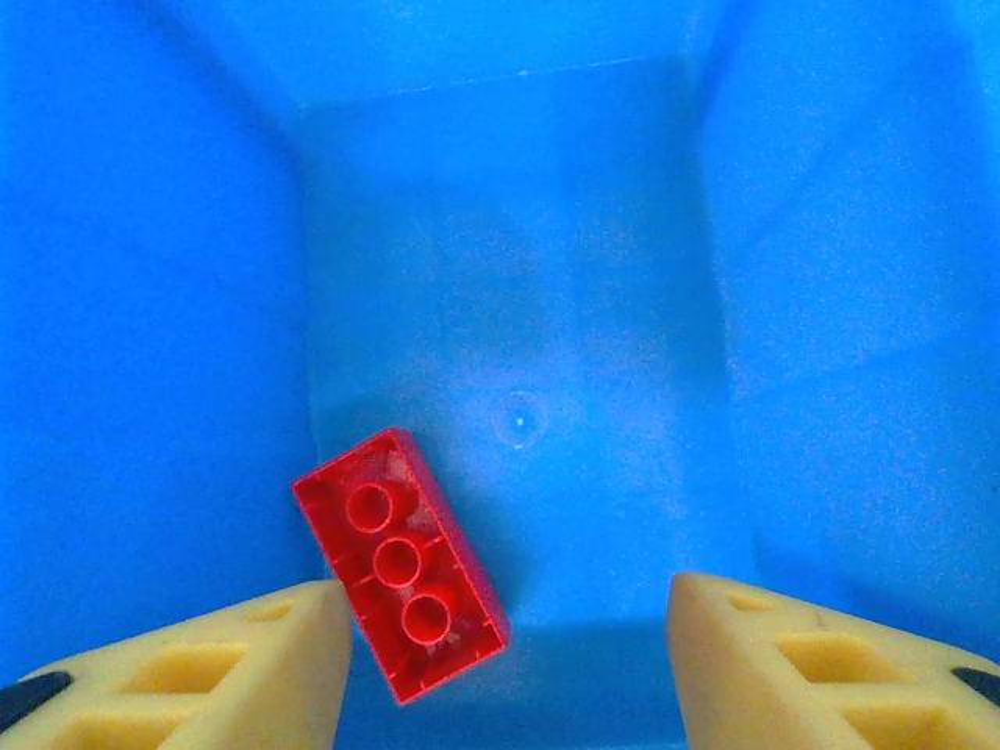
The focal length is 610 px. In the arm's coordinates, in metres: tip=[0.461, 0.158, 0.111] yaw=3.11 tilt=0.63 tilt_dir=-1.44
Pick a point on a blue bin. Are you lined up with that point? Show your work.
Blue bin: at (653, 258)
Going straight down, the gripper lands at: (541, 549)
Offset right in the image ≈ 0.036 m
Offset up in the image ≈ 0.085 m
Image right, in the arm's axes = (cos(yaw), sin(yaw)) = (cos(3.11), sin(3.11)) = (-1.000, 0.032)
Image up, in the arm's axes = (-sin(yaw), cos(yaw)) = (-0.032, -1.000)
Move = offset right × image right + offset up × image up = 0.036 × (-1.000, 0.032) + 0.085 × (-0.032, -1.000) = (-0.039, -0.084) m
Target = tip + move = (0.461, 0.158) + (-0.039, -0.084) = (0.422, 0.074) m
Length of the move = √((-0.039)² + (-0.084)²) = 0.093 m
Lined up (within 0.02 m)? 0.093 ≥ 0.02, so no
